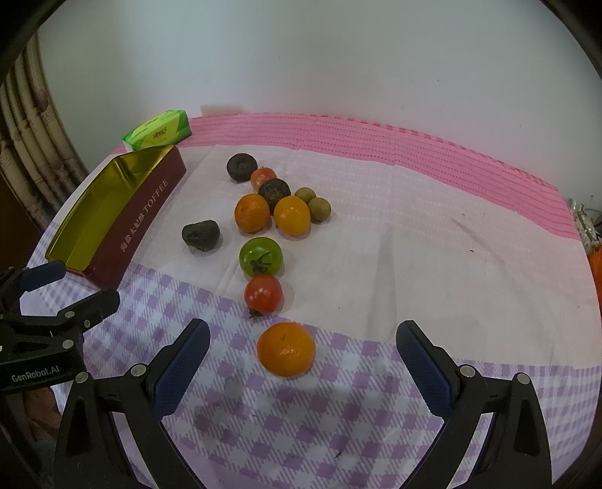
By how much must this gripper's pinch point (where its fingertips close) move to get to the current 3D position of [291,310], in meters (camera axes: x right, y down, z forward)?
(-0.010, 0.010, 0.063)

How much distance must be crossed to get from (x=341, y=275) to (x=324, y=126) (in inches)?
11.90

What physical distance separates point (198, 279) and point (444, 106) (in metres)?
0.481

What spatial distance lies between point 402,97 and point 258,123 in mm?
282

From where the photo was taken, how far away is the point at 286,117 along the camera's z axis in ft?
1.320

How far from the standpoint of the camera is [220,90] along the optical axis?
0.407 meters

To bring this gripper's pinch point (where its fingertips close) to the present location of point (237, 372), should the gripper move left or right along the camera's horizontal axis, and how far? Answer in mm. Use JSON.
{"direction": "left", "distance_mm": 52}

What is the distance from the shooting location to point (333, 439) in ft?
0.423

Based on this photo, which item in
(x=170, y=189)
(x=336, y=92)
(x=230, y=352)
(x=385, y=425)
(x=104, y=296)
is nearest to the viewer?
(x=104, y=296)

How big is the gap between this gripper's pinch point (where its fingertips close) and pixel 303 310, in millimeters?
64

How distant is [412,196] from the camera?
26.4 cm

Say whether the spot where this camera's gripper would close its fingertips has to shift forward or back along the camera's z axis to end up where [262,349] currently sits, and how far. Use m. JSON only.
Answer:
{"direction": "forward", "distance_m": 0.021}

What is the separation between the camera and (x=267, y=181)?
0.242 m

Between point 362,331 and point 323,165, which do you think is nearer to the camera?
point 362,331

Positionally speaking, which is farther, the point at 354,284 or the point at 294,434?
the point at 354,284

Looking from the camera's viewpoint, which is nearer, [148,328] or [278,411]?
[278,411]

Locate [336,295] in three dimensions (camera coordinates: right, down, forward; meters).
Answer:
(0.030, 0.036, 0.198)

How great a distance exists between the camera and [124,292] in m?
0.205

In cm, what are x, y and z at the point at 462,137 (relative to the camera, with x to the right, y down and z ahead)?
(31.7, -23.2, 33.5)

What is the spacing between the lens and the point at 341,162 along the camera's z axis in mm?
309

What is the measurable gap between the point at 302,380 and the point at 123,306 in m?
0.203

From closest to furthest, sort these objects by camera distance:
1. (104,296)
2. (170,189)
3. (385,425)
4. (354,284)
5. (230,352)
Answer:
1. (104,296)
2. (385,425)
3. (230,352)
4. (354,284)
5. (170,189)

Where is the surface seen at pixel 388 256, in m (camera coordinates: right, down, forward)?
(0.085, 0.002, 0.217)

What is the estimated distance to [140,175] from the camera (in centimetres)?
33.4

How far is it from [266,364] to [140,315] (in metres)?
0.146

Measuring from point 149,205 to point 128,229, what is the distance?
4.8 centimetres

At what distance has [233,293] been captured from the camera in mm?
202
